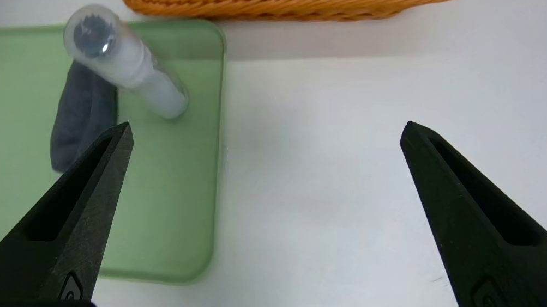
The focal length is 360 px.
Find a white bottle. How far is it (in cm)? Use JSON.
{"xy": [102, 43], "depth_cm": 22.5}
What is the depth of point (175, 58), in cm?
38.1
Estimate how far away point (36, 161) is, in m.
0.39
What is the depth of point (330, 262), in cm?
32.2
